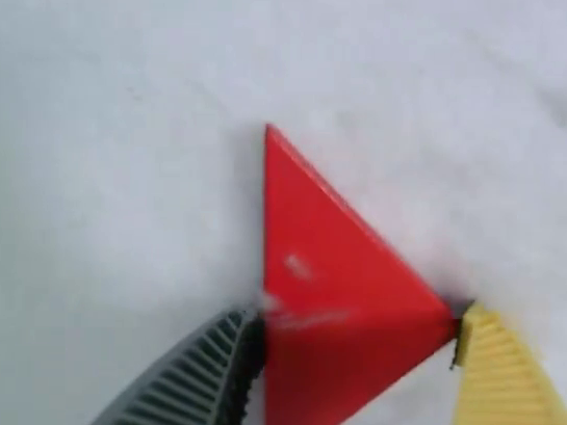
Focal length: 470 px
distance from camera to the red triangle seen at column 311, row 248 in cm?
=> 10.5 centimetres
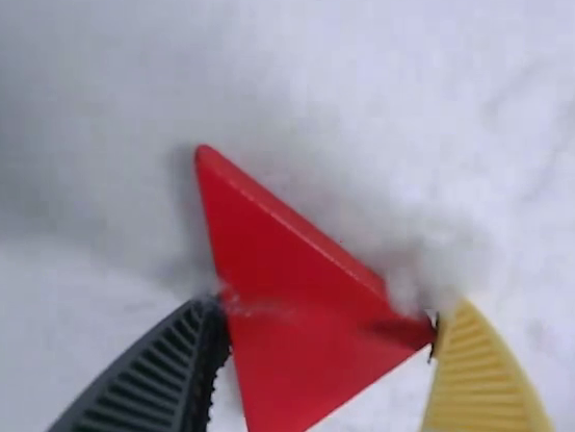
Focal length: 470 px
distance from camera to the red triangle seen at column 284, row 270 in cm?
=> 11.0 centimetres
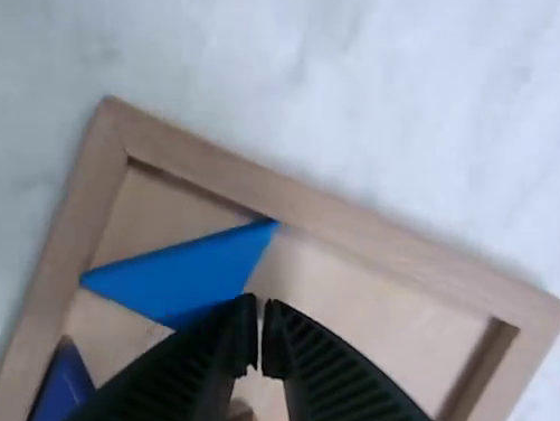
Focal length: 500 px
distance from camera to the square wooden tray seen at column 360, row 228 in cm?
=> 12.1 centimetres
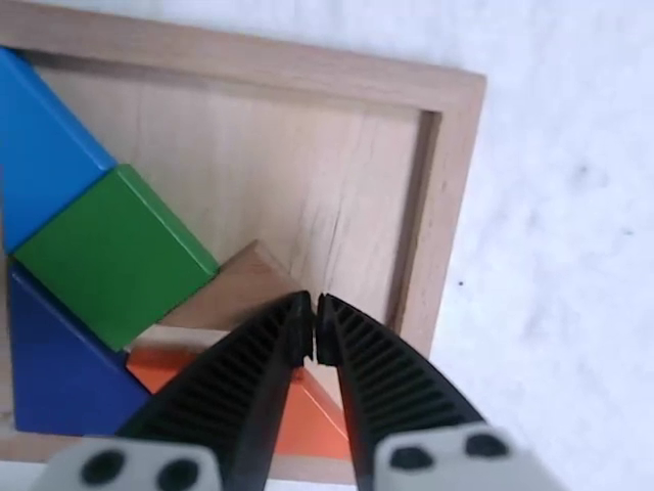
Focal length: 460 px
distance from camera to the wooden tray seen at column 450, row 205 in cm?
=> 11.8 centimetres
